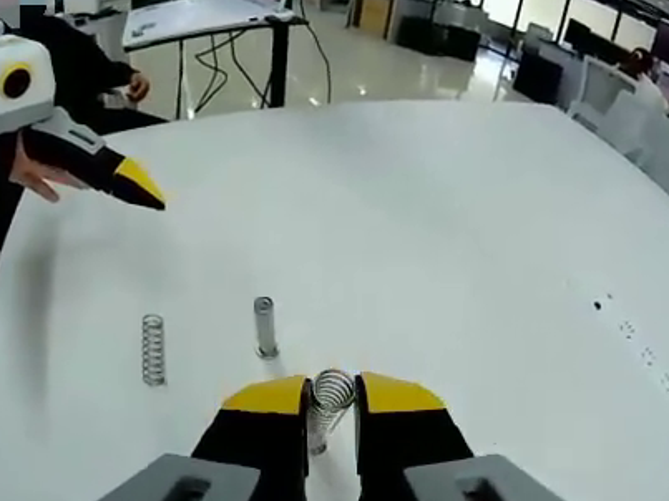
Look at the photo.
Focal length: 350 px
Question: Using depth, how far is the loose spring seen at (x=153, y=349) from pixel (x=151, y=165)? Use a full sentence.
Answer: The loose spring seen at (x=153, y=349) and pixel (x=151, y=165) are 10.1 inches apart.

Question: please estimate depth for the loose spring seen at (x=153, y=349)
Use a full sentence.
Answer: From the lens, the loose spring seen at (x=153, y=349) is about 8.7 inches away.

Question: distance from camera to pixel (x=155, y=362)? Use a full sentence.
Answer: From the lens, pixel (x=155, y=362) is about 8.4 inches away.

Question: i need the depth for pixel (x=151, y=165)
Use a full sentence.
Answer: The camera's distance to pixel (x=151, y=165) comes out to 15.0 inches.

